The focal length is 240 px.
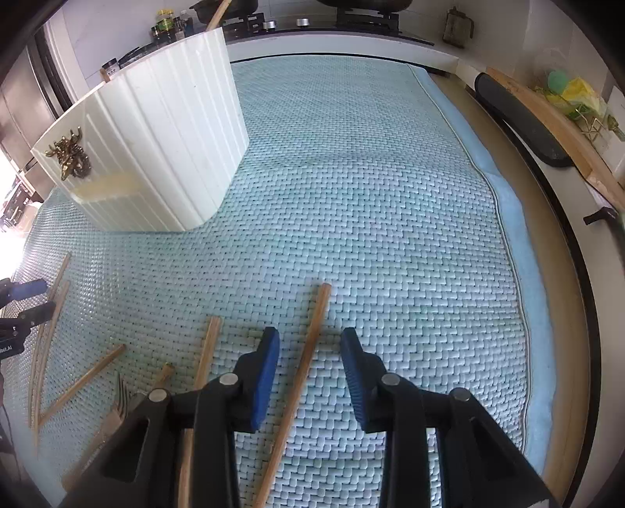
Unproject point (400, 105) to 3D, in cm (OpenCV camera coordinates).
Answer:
(12.2, -21.8, 24.6)

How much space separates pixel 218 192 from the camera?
15.4 cm

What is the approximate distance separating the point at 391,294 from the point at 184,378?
0.135 metres

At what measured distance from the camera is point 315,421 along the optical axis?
0.109 m

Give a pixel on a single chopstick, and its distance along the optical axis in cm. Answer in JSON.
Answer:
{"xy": [309, 352], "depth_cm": 12.3}

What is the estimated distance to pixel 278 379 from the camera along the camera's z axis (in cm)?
12.0

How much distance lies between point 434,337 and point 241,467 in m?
0.134

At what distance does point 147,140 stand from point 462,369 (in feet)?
0.707

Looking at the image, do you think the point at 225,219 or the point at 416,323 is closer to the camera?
the point at 416,323

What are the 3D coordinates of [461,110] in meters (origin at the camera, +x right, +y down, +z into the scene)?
(0.236, -0.247, 0.254)

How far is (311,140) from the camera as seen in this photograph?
0.208 meters

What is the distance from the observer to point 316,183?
0.179 m

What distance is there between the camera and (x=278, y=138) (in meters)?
0.212

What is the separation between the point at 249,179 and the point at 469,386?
0.720 feet

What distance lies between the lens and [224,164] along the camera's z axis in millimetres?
151

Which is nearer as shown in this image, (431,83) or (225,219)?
(225,219)

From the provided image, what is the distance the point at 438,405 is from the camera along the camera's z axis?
66 mm

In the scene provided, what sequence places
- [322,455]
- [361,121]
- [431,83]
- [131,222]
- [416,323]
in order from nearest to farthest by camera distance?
[322,455] < [416,323] < [131,222] < [361,121] < [431,83]
